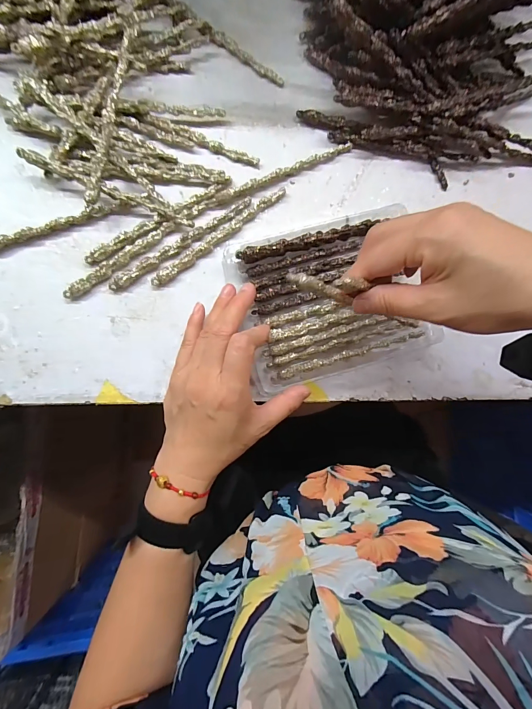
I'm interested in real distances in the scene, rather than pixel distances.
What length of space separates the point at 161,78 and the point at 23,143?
0.473 feet

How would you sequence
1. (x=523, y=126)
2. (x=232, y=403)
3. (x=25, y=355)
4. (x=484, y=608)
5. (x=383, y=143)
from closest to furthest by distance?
(x=484, y=608), (x=232, y=403), (x=25, y=355), (x=383, y=143), (x=523, y=126)

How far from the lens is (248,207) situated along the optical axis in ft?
1.055

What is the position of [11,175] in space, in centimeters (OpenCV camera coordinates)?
(-23.5, -16.5, 30.5)

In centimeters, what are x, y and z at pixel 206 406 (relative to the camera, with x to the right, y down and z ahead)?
(-4.8, 4.1, 26.4)

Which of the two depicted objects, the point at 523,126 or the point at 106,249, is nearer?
the point at 106,249

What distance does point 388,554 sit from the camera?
0.200 meters

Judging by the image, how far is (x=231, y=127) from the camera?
0.327 metres

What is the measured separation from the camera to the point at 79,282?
29.8 centimetres

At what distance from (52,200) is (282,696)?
15.79 inches

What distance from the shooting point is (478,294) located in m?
0.184

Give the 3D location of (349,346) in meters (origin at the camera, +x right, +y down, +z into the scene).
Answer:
(0.080, -0.007, 0.319)

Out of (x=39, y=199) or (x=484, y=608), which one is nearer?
(x=484, y=608)

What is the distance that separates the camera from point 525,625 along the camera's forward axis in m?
0.155

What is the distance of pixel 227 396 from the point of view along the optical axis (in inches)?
10.19

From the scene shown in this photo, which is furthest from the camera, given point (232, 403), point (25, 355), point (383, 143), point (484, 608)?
point (383, 143)

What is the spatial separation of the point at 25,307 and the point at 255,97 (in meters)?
0.301

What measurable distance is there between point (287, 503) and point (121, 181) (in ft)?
1.116

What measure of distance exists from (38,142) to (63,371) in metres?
0.216

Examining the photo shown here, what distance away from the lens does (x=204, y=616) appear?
25.8 centimetres

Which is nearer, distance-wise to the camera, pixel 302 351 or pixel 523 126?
pixel 302 351

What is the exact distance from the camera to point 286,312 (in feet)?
1.040

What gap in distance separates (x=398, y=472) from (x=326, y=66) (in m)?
0.408
